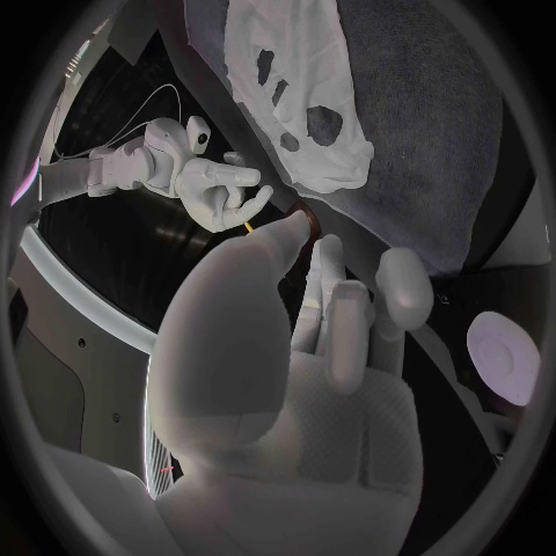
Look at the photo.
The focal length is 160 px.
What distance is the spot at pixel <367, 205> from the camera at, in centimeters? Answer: About 14.4 centimeters
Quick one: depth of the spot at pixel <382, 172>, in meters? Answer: About 0.095 meters
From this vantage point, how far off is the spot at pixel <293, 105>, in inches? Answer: About 4.5 inches
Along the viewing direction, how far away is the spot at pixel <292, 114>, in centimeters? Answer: About 12.4 centimeters
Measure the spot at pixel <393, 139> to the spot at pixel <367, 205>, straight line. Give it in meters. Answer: About 0.079 meters
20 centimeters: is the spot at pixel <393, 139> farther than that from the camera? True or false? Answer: False
